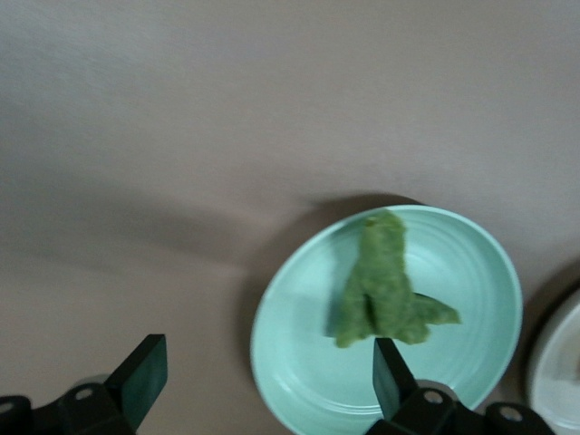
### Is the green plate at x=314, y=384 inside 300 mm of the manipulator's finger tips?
yes

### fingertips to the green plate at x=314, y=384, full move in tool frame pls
right 27 mm / down 68 mm / forward 91 mm

